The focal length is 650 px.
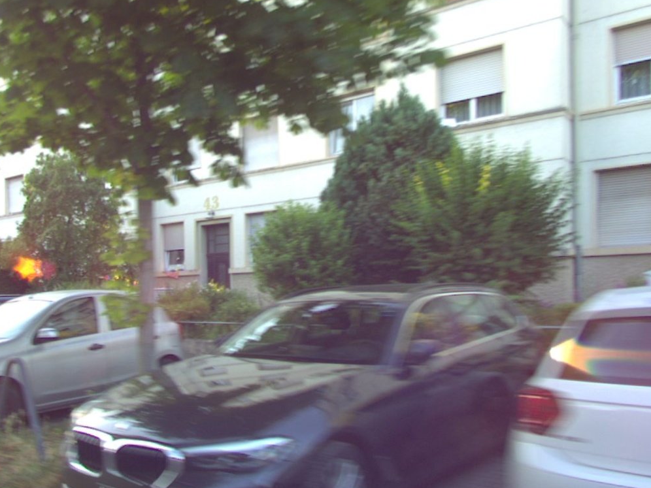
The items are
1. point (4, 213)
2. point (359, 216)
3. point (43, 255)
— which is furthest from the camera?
point (4, 213)

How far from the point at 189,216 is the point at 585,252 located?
12.4m

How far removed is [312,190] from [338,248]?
733 cm

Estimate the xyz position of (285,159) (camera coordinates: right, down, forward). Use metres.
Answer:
(-1.27, -2.49, 20.18)

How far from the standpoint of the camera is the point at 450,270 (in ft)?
37.3

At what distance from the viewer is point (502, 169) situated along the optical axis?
11584 mm

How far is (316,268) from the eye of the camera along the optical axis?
12170mm

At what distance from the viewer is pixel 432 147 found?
12848 mm

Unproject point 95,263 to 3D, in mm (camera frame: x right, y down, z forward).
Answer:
(-6996, 554, 19124)

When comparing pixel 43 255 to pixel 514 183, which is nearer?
pixel 514 183

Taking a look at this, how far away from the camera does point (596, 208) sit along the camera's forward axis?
15577 millimetres

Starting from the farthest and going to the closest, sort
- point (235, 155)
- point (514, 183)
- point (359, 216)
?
point (359, 216) > point (514, 183) > point (235, 155)

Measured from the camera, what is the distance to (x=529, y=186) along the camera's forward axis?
11243 millimetres

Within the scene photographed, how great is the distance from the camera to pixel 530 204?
37.0ft

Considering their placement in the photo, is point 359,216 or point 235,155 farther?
point 359,216

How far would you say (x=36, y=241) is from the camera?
1937 cm

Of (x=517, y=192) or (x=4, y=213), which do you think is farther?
(x=4, y=213)

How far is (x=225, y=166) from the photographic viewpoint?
6.88 metres

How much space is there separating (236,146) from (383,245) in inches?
252

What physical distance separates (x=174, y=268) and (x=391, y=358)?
19.5 meters

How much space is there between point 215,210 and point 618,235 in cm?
1174

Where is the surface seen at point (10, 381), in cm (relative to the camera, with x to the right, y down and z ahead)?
(-336, 143, 652)

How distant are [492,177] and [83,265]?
12534mm
